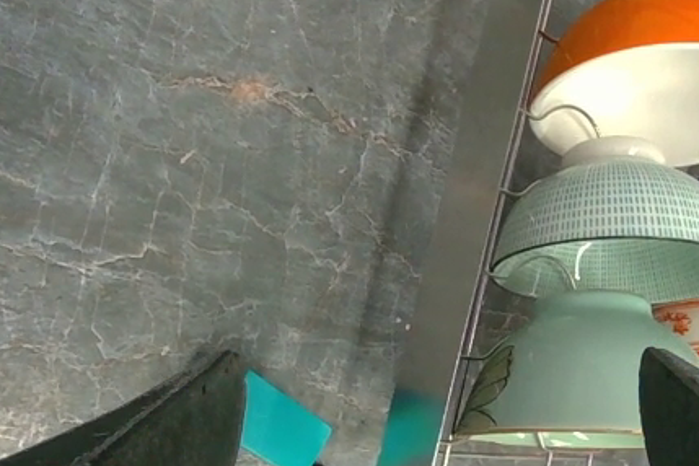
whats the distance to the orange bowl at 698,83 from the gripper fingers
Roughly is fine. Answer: approximately 24 centimeters
